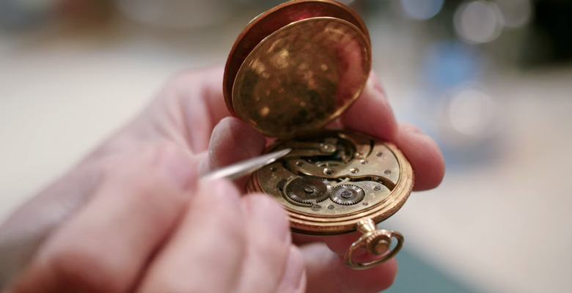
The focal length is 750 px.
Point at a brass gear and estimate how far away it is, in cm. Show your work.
Pixel: (307, 190)
Endpoints: (283, 191), (331, 189)
Span in pixels = √((331 − 283)² + (191 − 189)²) = 48 px
Actual span ≈ 1.3 cm
Distance from the camera = focal length × actual span ÷ span in pixels = 750 × 1.3 ÷ 48 = 20.3 cm
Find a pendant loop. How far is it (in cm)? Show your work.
Pixel: (373, 245)
Endpoints: (345, 259), (400, 233)
Span in pixels = √((400 − 345)² + (259 − 233)²) = 61 px
Actual span ≈ 1.6 cm
Distance from the camera = focal length × actual span ÷ span in pixels = 750 × 1.6 ÷ 61 = 19.7 cm
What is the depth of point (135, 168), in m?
0.16
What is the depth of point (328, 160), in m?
0.23
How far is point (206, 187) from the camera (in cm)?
17.2
